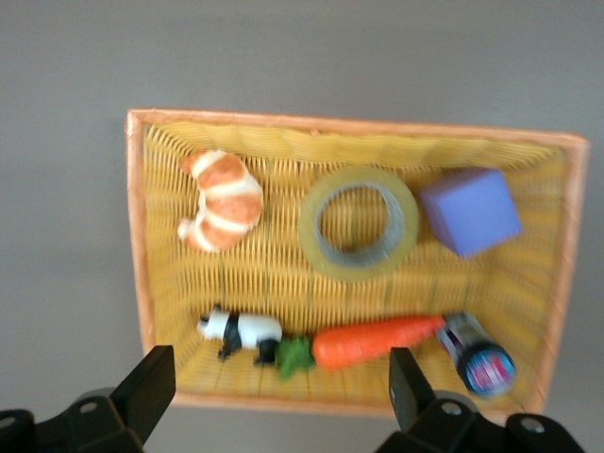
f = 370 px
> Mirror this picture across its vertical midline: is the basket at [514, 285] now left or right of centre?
left
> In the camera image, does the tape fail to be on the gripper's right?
no
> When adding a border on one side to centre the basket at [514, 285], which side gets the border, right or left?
right
